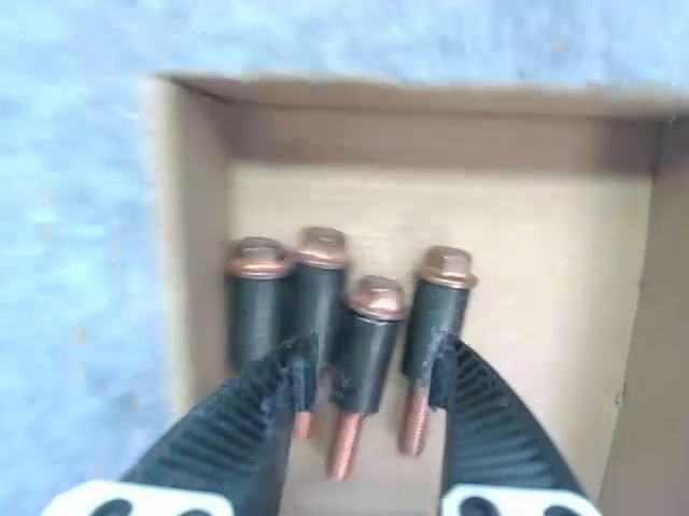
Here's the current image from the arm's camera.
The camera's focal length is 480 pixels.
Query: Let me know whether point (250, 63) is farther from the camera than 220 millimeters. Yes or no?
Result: no
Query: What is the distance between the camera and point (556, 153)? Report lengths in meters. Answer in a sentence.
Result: The camera sees point (556, 153) at a depth of 0.166 meters.
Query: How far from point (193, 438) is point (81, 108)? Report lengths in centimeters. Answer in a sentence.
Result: The estimated distance from point (193, 438) to point (81, 108) is 12.8 centimeters.
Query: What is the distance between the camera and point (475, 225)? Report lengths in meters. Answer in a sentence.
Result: The range from the camera to point (475, 225) is 0.171 meters.
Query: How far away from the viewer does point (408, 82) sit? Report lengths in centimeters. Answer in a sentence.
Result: The z-distance from the camera to point (408, 82) is 11.5 centimeters.
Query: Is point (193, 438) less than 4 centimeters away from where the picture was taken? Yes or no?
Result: no
